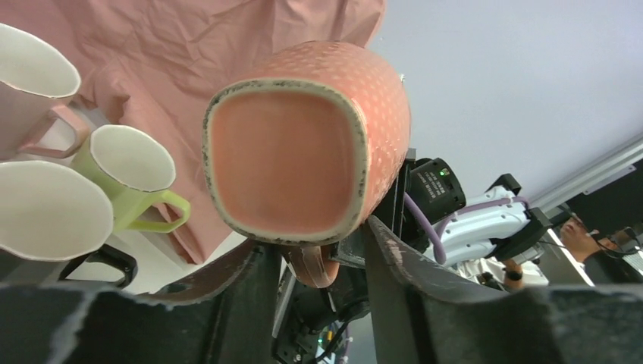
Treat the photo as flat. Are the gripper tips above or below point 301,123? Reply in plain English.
In the photo, the gripper tips are below point 301,123.
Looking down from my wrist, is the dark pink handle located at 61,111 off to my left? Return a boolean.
true
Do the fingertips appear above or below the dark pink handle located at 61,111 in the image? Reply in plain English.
In the image, the fingertips are below the dark pink handle located at 61,111.
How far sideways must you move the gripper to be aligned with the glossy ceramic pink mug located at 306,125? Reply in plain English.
Compared with the fingertips, the glossy ceramic pink mug located at 306,125 sits off to the side by 0.4 centimetres to the left.
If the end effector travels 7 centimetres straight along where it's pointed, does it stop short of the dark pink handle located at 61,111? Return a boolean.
true
